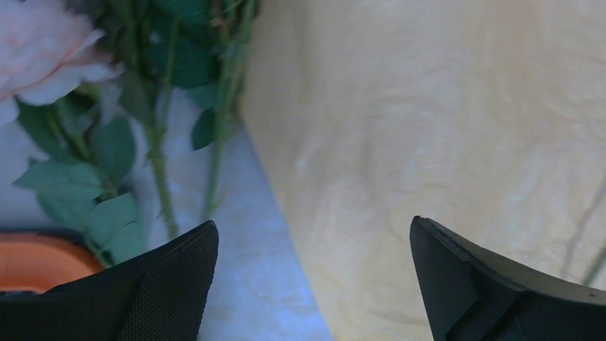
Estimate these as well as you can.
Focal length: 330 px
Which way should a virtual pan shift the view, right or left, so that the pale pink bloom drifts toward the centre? Left
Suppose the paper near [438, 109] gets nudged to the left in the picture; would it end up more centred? Yes
